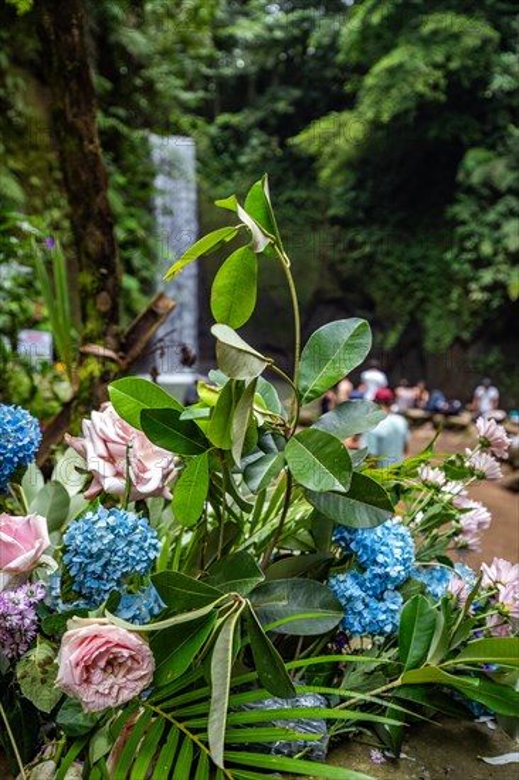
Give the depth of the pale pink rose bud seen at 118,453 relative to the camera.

Approximately 46.2 in.

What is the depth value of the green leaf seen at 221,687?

Approximately 38.2 in.

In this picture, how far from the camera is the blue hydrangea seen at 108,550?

Approximately 41.8 in.

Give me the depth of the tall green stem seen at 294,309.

Approximately 38.9 in.

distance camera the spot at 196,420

Approximately 42.6 in.

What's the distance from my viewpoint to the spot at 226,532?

Approximately 47.3 in.

